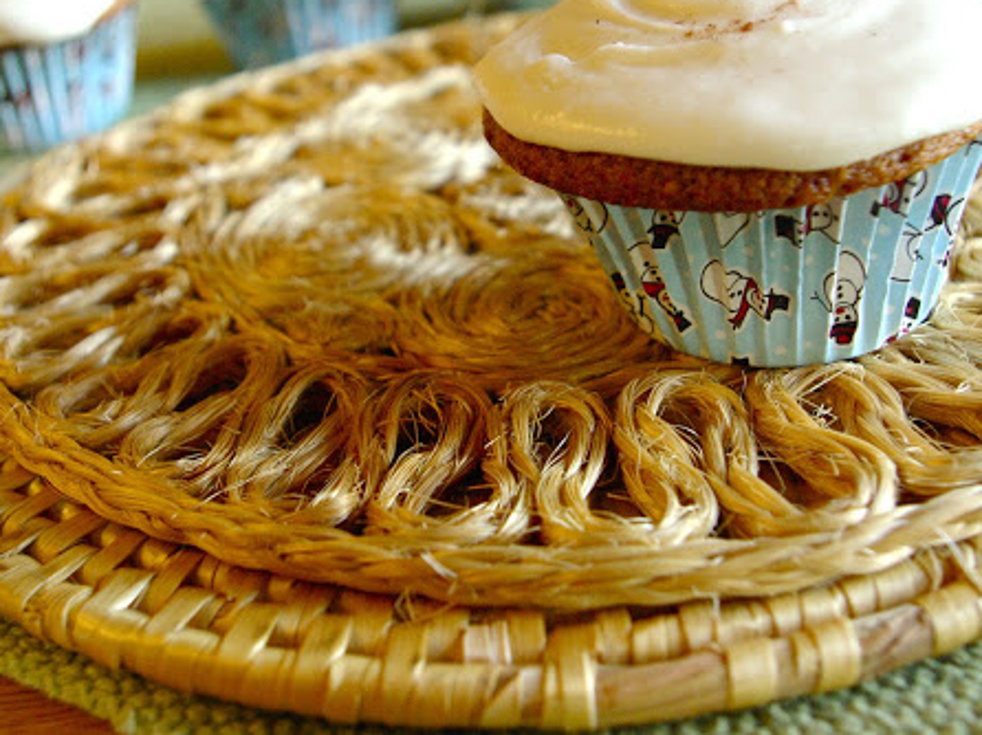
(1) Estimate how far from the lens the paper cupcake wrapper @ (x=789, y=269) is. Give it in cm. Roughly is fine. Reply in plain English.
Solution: Roughly 29 centimeters from the viewpoint.
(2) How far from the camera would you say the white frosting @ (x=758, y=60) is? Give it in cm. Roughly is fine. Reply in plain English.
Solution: About 28 centimeters.
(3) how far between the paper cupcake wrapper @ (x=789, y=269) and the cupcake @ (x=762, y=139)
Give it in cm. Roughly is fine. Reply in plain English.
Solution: I get 3 centimeters.
